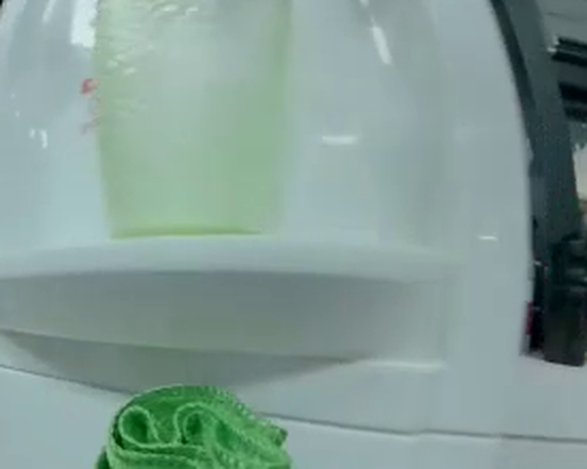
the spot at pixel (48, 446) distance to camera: 105 mm
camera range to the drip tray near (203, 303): 89 mm
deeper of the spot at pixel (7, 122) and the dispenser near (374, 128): the spot at pixel (7, 122)
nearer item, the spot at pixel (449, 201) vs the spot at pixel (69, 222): the spot at pixel (449, 201)
